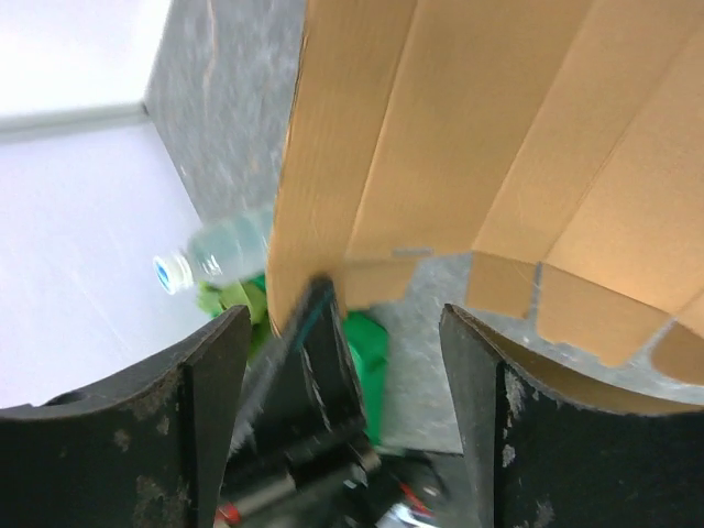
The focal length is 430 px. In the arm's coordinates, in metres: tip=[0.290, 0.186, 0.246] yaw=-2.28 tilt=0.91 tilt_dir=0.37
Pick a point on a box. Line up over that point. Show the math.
Box: pixel (521, 134)
Spot straight below the gripper: (588, 188)
Gap right in the image ≈ -0.029 m
Gap up in the image ≈ 0.034 m
Image right, in the arm's axes = (cos(yaw), sin(yaw)) = (cos(-2.28), sin(-2.28)) = (-0.651, -0.759)
Image up, in the arm's axes = (-sin(yaw), cos(yaw)) = (0.759, -0.651)
Move = gap right × image right + gap up × image up = -0.029 × (-0.651, -0.759) + 0.034 × (0.759, -0.651) = (0.045, 0.000) m
Goal = tip + move = (0.290, 0.186) + (0.045, 0.000) = (0.335, 0.186) m
Length of the move = √(0.045² + 0.000²) = 0.045 m
Already lined up (within 0.02 m)? 0.045 ≥ 0.02, so no
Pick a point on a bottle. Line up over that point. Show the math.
Bottle: pixel (228, 252)
Spot straight below the gripper: (588, 188)
Gap right in the image ≈ -0.245 m
Gap up in the image ≈ -0.091 m
Image right, in the arm's axes = (cos(yaw), sin(yaw)) = (cos(-2.28), sin(-2.28)) = (-0.651, -0.759)
Image up, in the arm's axes = (-sin(yaw), cos(yaw)) = (0.759, -0.651)
Move = gap right × image right + gap up × image up = -0.245 × (-0.651, -0.759) + (-0.091) × (0.759, -0.651) = (0.090, 0.245) m
Goal = tip + move = (0.290, 0.186) + (0.090, 0.245) = (0.380, 0.431) m
Length of the move = √(0.090² + 0.245²) = 0.261 m
Already lined up (within 0.02 m)? 0.261 ≥ 0.02, so no
